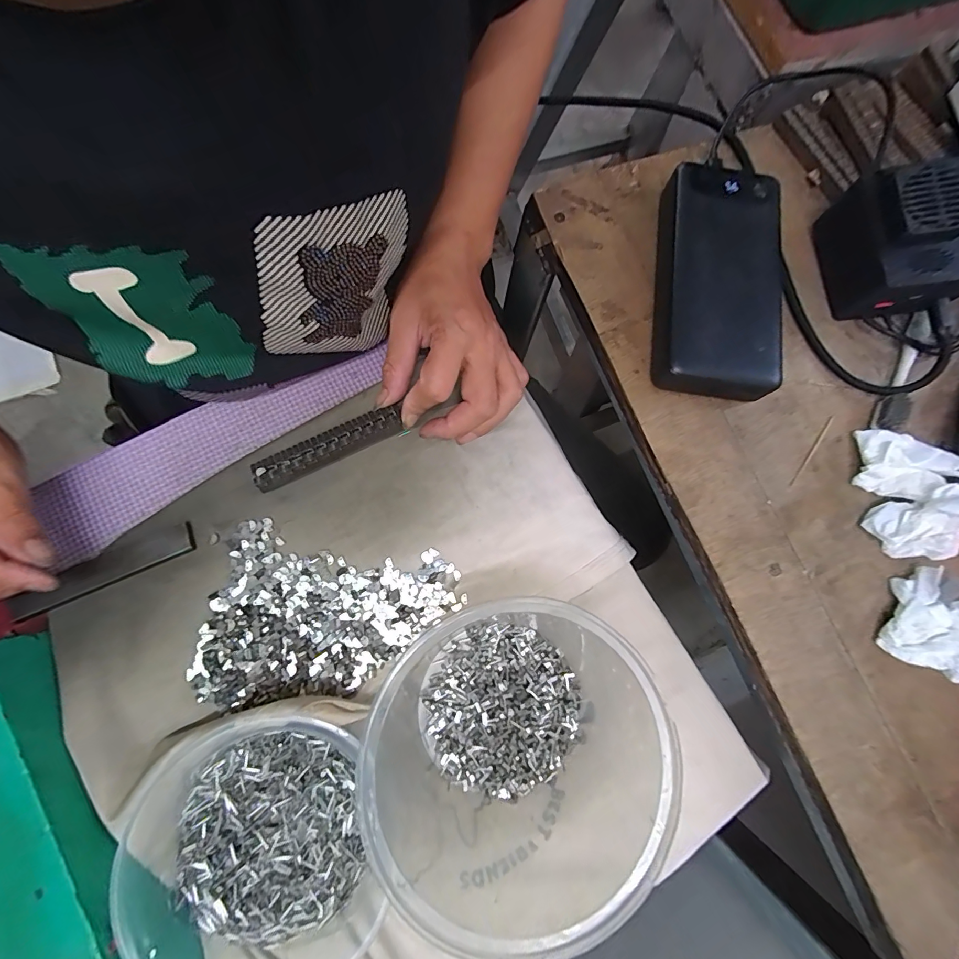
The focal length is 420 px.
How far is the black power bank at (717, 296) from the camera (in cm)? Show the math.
Edge pixels: (717, 160), (715, 397)
Actual size: about 15.5 cm
Size in pixels = sqrt((717 - 715)^2 + (397 - 160)^2) = 237 px
Depth = focal length * actual size / size in pixels = 420 * 15.5 / 237 = 27.5 cm
